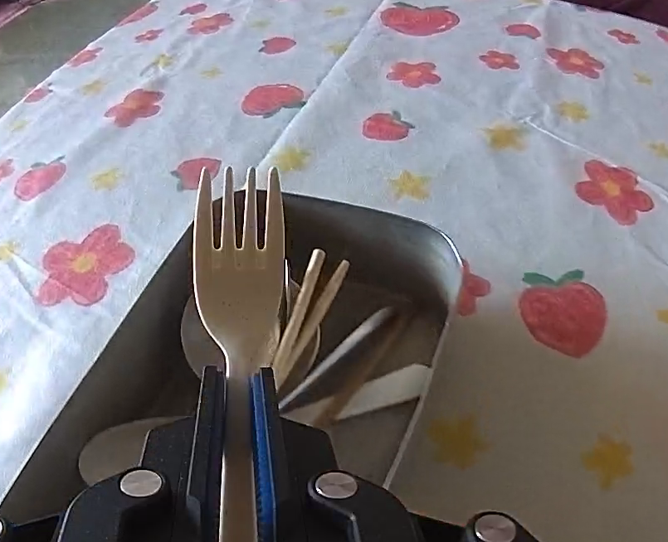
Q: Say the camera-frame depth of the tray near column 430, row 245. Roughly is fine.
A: 21 cm
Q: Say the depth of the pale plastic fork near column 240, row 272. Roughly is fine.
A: 14 cm
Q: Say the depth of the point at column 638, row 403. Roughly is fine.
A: 21 cm
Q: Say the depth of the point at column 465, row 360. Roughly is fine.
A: 23 cm
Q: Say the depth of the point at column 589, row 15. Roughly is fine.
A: 46 cm
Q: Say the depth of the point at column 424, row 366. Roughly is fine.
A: 22 cm
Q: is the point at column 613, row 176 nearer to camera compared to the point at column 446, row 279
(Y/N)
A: N
